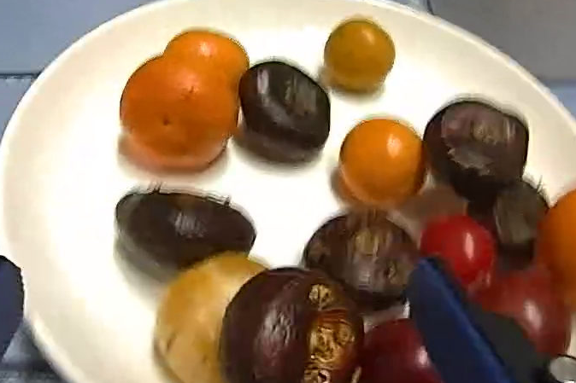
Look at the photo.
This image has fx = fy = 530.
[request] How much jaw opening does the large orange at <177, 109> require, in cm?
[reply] 4.7 cm.
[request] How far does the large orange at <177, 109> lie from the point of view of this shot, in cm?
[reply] 19.6 cm.
